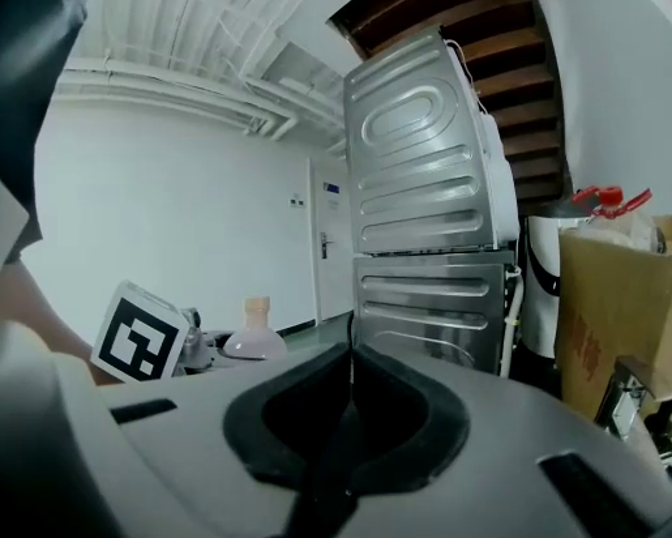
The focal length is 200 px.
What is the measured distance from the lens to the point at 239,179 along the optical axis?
175.1 cm

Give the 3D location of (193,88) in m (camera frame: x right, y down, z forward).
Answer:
(-1.250, -1.462, 1.065)

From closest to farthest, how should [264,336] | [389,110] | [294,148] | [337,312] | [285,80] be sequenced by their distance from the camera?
[264,336]
[389,110]
[285,80]
[294,148]
[337,312]

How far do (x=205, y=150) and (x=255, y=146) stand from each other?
0.525 meters

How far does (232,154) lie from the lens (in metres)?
1.673

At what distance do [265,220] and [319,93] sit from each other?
52.44 inches

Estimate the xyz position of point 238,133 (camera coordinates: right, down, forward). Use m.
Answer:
(-1.052, -1.369, 1.672)

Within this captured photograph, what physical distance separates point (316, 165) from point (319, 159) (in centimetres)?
9.7

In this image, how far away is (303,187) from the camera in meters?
2.226

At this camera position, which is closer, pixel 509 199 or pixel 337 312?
pixel 509 199

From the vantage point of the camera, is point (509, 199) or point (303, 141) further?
point (303, 141)

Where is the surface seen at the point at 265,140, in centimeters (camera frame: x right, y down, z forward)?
(-81.2, -140.3, 186.8)

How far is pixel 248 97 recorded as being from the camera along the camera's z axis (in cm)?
126.9

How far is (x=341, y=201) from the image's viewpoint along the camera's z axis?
8.612 feet

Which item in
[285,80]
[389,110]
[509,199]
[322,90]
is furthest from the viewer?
[322,90]

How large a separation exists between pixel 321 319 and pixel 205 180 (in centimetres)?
198.7

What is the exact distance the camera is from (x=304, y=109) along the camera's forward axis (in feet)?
5.411

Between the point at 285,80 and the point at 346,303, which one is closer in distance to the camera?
the point at 285,80

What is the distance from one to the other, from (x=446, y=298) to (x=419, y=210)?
26.4cm

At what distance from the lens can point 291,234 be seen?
2176 millimetres

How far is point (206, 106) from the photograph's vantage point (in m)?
1.334

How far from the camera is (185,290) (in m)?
1.535

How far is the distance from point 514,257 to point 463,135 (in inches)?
13.90
